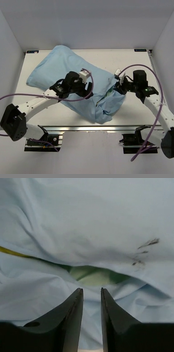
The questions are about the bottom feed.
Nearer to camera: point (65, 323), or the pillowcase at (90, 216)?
point (65, 323)
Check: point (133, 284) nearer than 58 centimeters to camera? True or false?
true
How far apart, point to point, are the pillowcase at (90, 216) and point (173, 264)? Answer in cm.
around 13.9 centimeters
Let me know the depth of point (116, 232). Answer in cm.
around 24.7 centimeters
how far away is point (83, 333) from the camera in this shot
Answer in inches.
around 11.4 inches
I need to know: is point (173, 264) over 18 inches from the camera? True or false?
false
